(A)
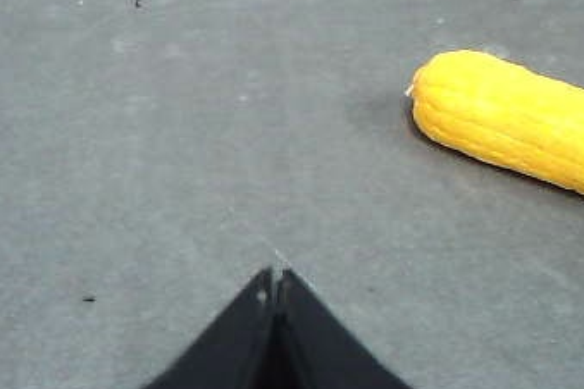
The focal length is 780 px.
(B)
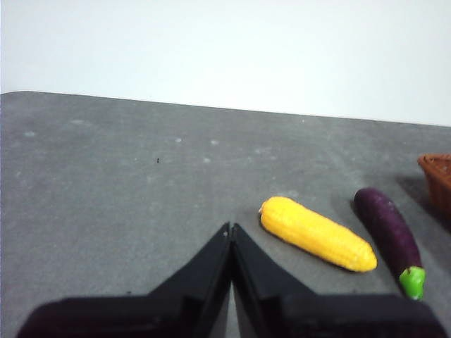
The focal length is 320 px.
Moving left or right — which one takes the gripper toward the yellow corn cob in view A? right
